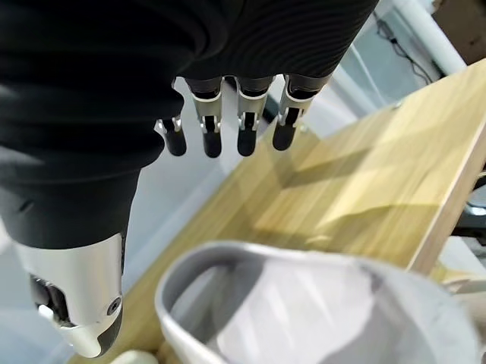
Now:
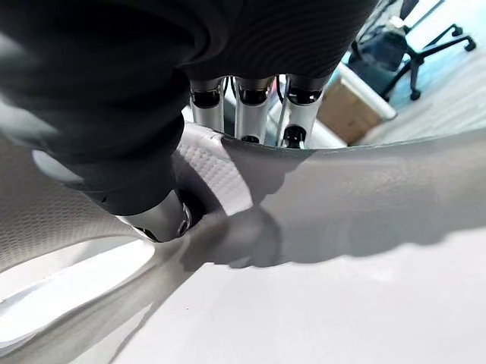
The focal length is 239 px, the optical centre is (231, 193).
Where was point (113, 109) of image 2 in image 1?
on the gripper
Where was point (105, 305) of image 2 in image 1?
out of view
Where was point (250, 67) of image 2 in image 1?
on the gripper
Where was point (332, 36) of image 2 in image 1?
on the gripper
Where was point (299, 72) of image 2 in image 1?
on the gripper
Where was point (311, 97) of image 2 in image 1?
on the gripper
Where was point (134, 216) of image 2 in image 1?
on the gripper
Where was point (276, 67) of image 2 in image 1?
on the gripper
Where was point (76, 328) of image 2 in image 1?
out of view
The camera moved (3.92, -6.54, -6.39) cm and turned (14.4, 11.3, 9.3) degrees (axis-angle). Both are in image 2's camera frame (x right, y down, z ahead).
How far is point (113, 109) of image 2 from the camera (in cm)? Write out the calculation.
Same point in image 1: it moves with the camera, so can't triangulate
Depth ≈ 4.8 cm
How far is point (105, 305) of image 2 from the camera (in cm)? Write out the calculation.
Same point in image 1: out of view, so can't triangulate
Depth ≈ 8.8 cm
